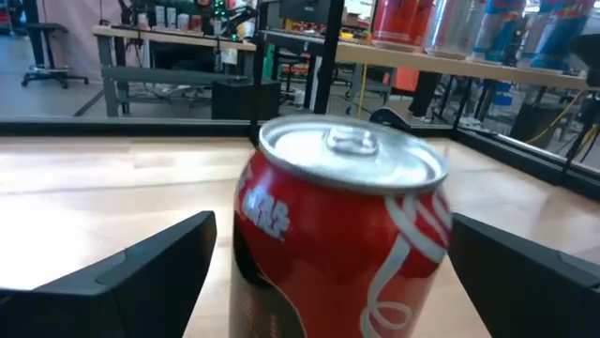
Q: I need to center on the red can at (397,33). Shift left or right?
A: right
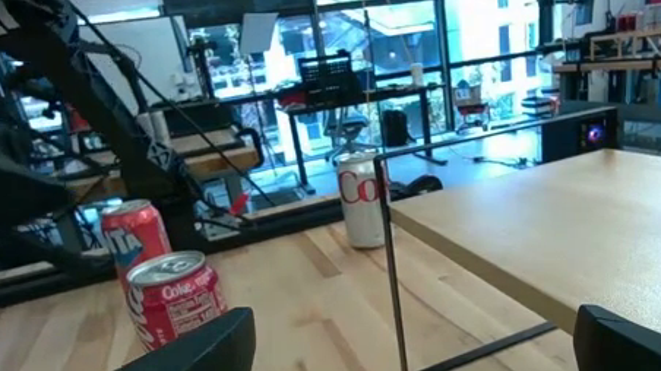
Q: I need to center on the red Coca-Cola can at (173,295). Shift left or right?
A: left
